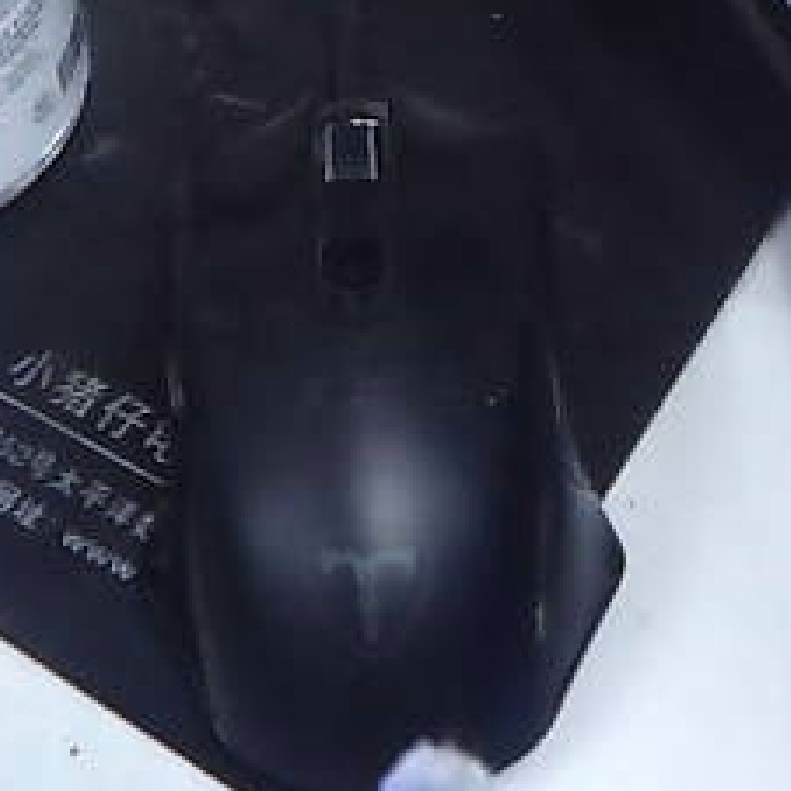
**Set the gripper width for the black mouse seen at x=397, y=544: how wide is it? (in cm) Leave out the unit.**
5.5

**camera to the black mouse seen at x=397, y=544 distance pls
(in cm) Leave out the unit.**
20.8

